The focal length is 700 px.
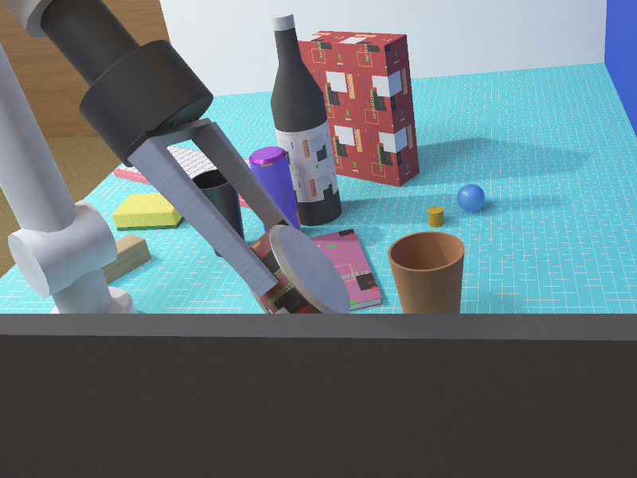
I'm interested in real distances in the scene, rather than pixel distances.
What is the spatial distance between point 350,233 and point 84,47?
563mm

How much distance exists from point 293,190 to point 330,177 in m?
0.065

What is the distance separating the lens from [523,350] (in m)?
0.324

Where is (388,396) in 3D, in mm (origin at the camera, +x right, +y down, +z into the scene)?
(35, 80, 356)

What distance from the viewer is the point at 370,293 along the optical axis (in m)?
0.850

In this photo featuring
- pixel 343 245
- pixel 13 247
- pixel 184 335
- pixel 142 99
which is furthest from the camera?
pixel 343 245

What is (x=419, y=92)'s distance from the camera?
148.7 cm

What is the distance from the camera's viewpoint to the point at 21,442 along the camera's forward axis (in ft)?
1.450

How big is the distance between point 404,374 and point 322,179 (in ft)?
2.236

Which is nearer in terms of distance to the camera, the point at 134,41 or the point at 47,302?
the point at 134,41

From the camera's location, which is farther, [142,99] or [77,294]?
[77,294]

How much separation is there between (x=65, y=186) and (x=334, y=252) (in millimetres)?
351

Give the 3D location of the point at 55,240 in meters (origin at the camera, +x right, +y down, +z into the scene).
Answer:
(-0.295, 0.001, 0.786)

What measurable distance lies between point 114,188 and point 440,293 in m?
0.774

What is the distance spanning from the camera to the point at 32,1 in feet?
1.526

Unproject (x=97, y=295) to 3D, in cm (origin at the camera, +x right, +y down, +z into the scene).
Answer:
(-26.5, 6.7, 84.2)

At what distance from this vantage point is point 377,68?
3.365 ft

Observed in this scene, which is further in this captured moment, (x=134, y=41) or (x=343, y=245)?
(x=343, y=245)

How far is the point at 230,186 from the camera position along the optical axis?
0.951m

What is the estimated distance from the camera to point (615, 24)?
131.1 centimetres

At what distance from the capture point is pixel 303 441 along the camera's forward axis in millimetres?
387

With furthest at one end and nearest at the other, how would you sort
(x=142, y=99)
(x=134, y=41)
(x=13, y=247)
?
(x=13, y=247) > (x=134, y=41) > (x=142, y=99)

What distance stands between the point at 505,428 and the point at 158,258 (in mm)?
759
